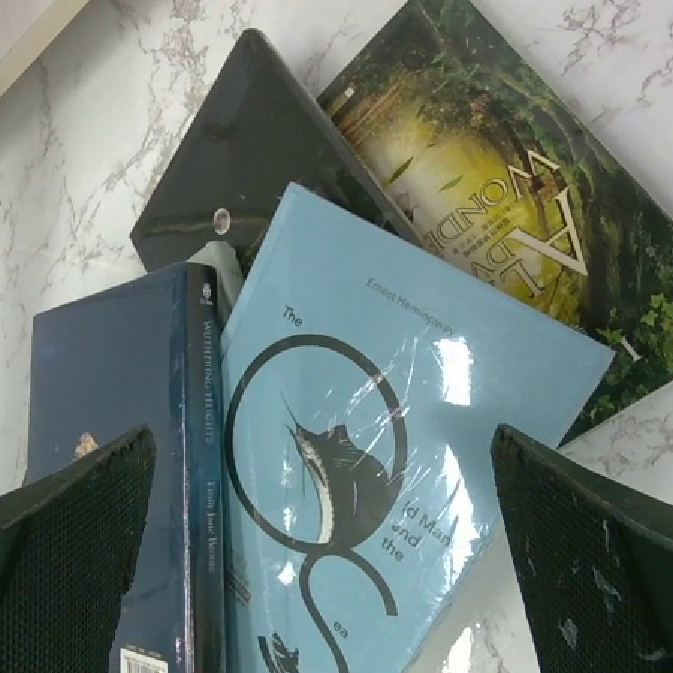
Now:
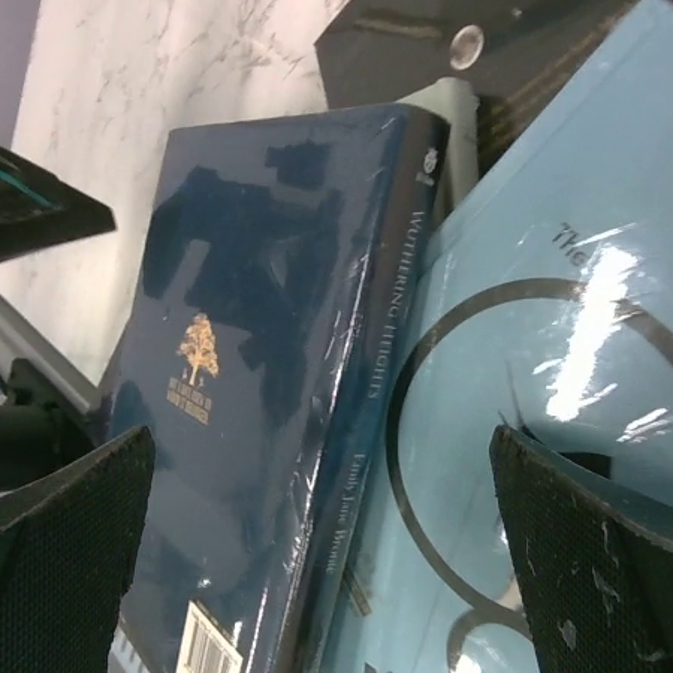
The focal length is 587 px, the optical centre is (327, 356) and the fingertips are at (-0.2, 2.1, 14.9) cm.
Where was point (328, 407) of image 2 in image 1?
[182, 456]
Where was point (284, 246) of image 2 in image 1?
[130, 366]
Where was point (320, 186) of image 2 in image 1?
[145, 322]
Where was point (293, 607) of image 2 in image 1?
[194, 611]
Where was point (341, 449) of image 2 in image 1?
[197, 480]
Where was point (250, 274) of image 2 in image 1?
[112, 392]
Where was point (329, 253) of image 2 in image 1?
[160, 361]
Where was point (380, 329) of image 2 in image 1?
[202, 397]
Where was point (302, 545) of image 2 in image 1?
[190, 555]
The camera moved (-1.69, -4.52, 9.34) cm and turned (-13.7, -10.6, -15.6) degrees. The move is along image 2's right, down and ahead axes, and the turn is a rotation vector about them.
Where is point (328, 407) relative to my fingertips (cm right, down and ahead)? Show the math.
Match in image 1: (182, 456)
Lens distortion: small
Corrected for the turn = (182, 456) rotated by (13.7, 10.6, 15.6) degrees = (291, 288)
Shift in y = 288 − 407 = -119 px
Pixels from centre = 288 − 356 = -68 px
Depth = (focal length × move down − pixels from centre × move ahead) / shift = (587 × (-4.52) − (-68) × 9.34) / (-119) = (-2653.24 − (-635.12)) / (-119) = -2018.12 / (-119) = 17.0 cm
Right of the camera = (x − centre x) × depth / focal length = (328 − 327) × 17.0 / 587 = 0.0 cm
Down from the camera = (y − centre y) × depth / focal length = (407 − 356) × 17.0 / 587 = 1.5 cm
Offset = (right, down, depth) − fingertips = (0.0, 1.5, 17.0) − (-0.2, 2.1, 14.9) = (0.2, -0.6, 2.1) cm
If I closed now, would that point be between the fingertips? no
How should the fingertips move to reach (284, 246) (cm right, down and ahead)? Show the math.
Match in image 1: (130, 366)
Lens distortion: small
Corrected for the turn = (130, 366) rotated by (13.7, 10.6, 15.6) degrees = (263, 188)
Shift in y = 188 − 246 = -58 px
Pixels from centre = 188 − 356 = -168 px
Depth = (focal length × move down − pixels from centre × move ahead) / shift = (587 × (-4.52) − (-168) × 9.34) / (-58) = (-2653.24 − (-1569.12)) / (-58) = -1084.12 / (-58) = 18.7 cm
Right of the camera = (x − centre x) × depth / focal length = (284 − 327) × 18.7 / 587 = -1.4 cm
Down from the camera = (y − centre y) × depth / focal length = (246 − 356) × 18.7 / 587 = -3.5 cm
Offset = (right, down, depth) − fingertips = (-1.4, -3.5, 18.7) − (-0.2, 2.1, 14.9) = (-1.2, -5.6, 3.8) cm
If I closed now, would that point be between the fingertips? no
